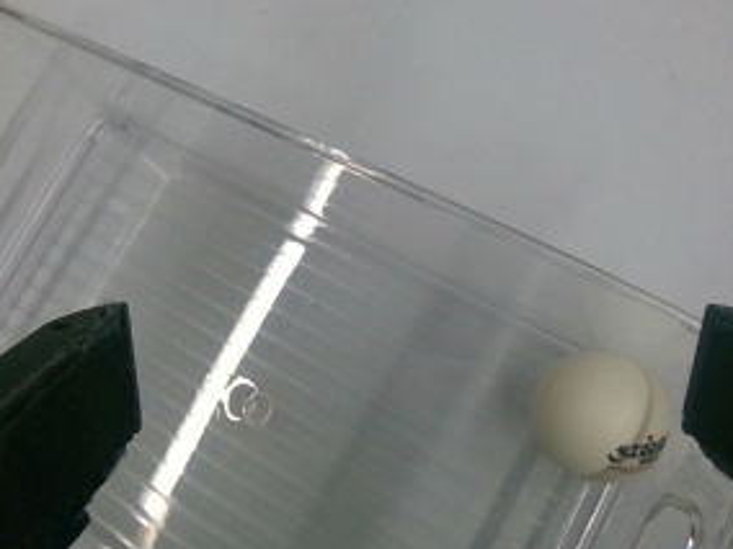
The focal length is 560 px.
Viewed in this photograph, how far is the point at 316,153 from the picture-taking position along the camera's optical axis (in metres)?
0.24

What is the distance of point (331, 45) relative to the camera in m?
0.25

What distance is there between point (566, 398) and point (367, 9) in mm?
183

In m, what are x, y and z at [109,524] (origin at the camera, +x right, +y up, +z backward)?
(-0.101, -0.099, -0.217)

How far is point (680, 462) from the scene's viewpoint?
195mm

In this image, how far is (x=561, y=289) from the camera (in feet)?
0.69

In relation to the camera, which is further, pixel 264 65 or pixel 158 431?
pixel 264 65

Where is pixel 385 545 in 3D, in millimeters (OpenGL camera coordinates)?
(7, -99, -202)

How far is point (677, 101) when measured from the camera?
219 millimetres

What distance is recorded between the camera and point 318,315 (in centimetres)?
22.2

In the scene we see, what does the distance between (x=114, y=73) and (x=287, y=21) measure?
0.276 ft

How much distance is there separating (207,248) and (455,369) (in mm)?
113

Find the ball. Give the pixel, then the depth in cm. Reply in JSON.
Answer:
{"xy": [602, 413], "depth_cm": 15.9}

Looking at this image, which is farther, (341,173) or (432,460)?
(341,173)

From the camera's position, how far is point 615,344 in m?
0.21

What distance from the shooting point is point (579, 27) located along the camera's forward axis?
0.759 feet

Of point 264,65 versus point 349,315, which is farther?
point 264,65
